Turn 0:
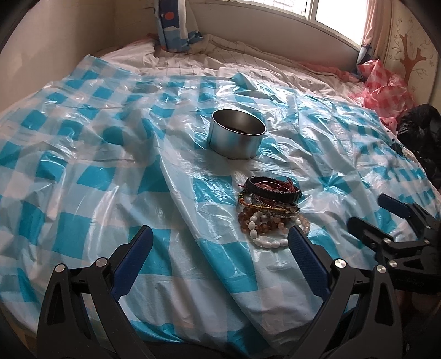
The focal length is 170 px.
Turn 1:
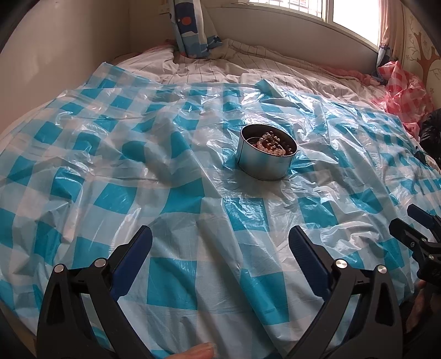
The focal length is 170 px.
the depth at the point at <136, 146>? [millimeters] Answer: 286
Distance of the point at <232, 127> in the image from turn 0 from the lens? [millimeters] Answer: 329
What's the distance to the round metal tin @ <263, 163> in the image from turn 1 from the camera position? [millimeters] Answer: 242
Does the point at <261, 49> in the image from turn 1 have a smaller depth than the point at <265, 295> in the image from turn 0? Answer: no
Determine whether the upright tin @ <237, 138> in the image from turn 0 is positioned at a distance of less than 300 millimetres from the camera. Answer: yes
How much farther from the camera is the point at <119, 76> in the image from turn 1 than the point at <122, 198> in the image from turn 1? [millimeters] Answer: 218
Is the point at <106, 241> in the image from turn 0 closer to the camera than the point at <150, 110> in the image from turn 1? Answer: yes
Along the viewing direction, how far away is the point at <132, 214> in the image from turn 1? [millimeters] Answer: 208
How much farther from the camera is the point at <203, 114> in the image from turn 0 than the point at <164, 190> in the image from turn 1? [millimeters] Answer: 118
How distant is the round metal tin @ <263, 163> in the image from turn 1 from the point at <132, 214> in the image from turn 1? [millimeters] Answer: 200
